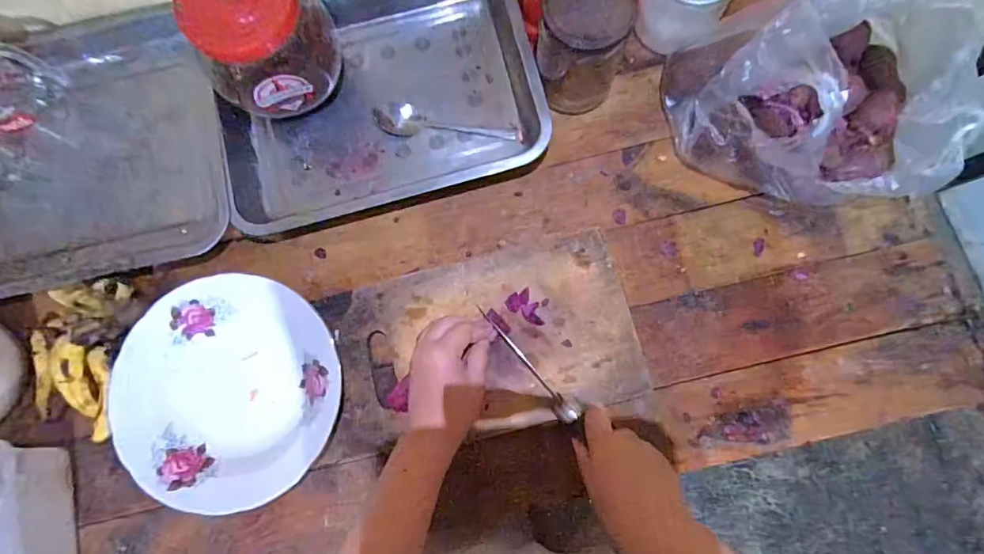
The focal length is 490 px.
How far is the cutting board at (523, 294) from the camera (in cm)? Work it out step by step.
Edges: (340, 358), (632, 323)
True size parallel to the image plane ≈ 29.9 cm
Size in pixels = √((632 - 340)² + (358 - 323)²) = 294 px
Depth = focal length × true size / size in pixels = 490 × 29.9 / 294 = 49.8 cm
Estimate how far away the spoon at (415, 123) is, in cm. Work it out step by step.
Edges: (374, 121), (517, 128)
True size parallel to the image plane ≈ 15.4 cm
Size in pixels = √((517 - 374)² + (128 - 121)²) = 143 px
Depth = focal length × true size / size in pixels = 490 × 15.4 / 143 = 52.8 cm
